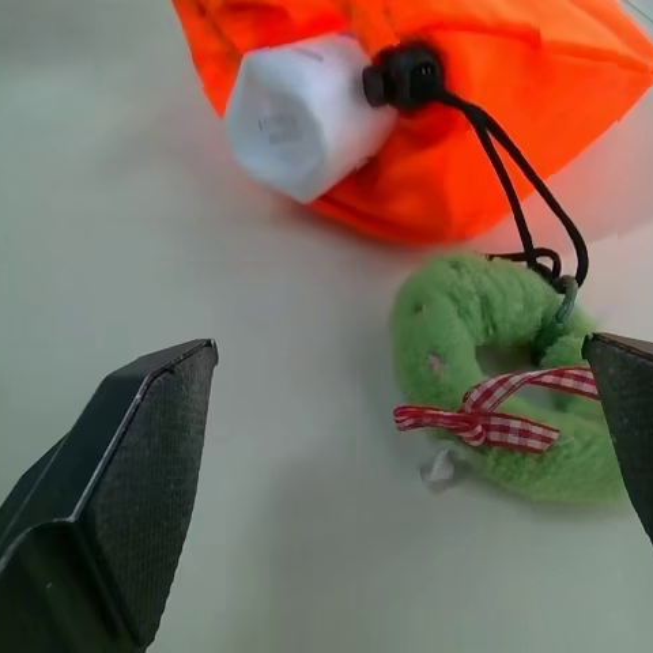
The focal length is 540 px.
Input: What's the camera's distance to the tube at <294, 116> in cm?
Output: Roughly 14.5 cm
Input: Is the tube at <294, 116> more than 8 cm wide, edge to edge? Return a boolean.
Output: False
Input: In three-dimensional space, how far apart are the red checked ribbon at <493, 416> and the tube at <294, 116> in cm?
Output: Roughly 9.3 cm
